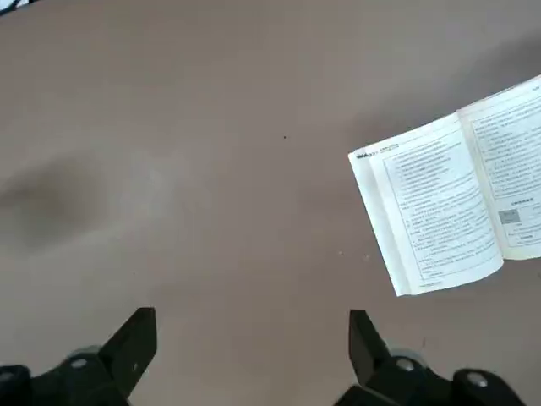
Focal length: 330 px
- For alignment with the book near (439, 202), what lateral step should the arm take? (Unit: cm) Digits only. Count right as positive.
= +23.7
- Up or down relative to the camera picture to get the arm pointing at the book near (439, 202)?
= up
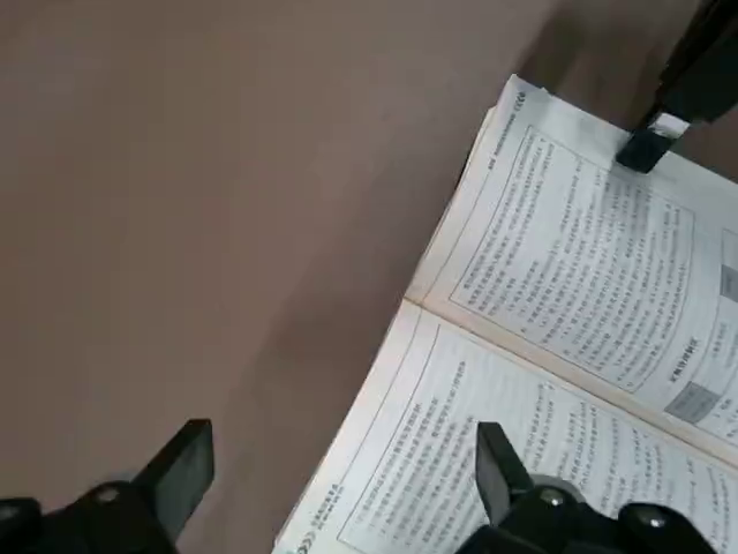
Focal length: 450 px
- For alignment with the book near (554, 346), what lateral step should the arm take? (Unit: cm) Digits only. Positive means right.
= +11.0
